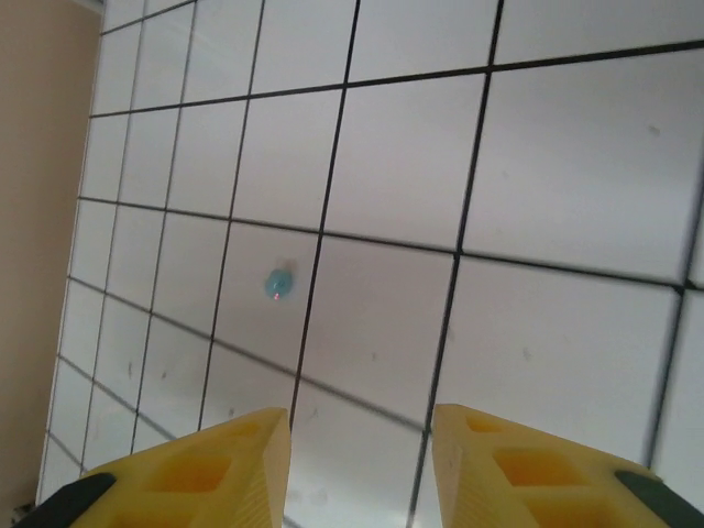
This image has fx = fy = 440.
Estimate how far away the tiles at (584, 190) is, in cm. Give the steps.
Actual span ≈ 9.4 cm
Opposite edges: (573, 264), (604, 63)
Span in the image = √((604 − 573)² + (264 − 63)²) = 203 px
Distance from the camera = focal length × actual span / span in the image = 440 × 9.4 / 203 = 20.4 cm
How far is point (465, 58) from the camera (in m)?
0.240
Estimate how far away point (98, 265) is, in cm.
49.2
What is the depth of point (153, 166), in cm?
43.2
